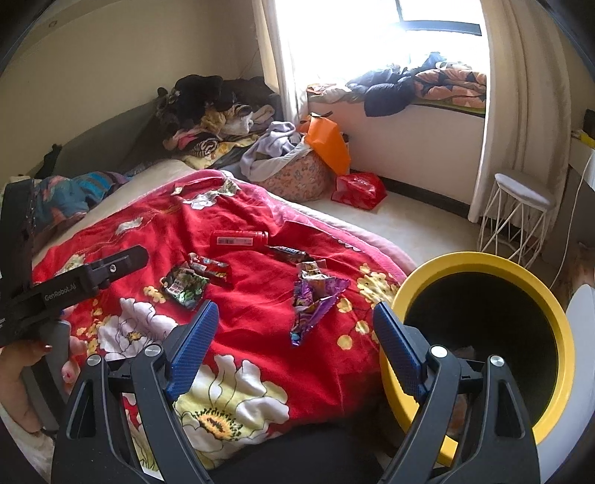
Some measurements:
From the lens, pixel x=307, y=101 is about 1677 millimetres away.
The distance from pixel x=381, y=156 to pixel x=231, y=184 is 1253 millimetres.
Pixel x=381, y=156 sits 1453 millimetres from the camera.
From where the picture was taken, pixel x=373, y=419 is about 186 millimetres away.
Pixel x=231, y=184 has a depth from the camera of 584 millimetres.
